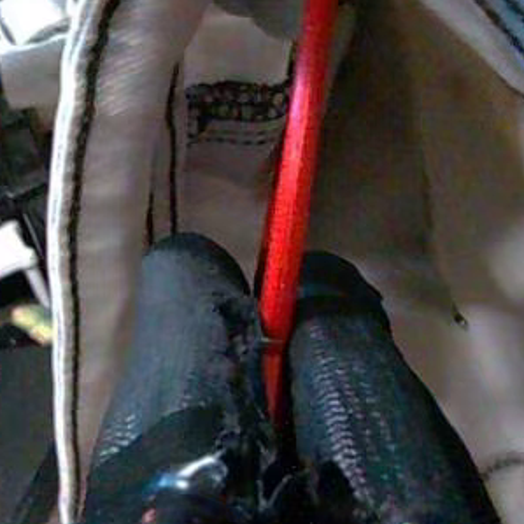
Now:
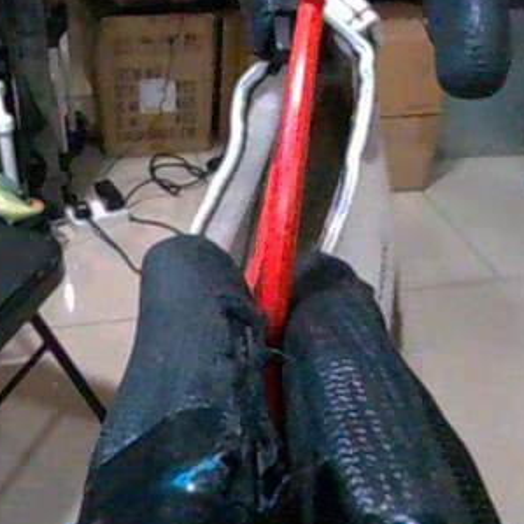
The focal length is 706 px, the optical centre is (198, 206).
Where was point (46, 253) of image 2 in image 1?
hidden
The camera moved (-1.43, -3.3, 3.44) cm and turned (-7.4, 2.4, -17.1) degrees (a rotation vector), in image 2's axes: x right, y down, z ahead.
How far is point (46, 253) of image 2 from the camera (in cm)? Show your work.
Same point in image 1: hidden, so can't triangulate
Estimated depth ≈ 94.1 cm
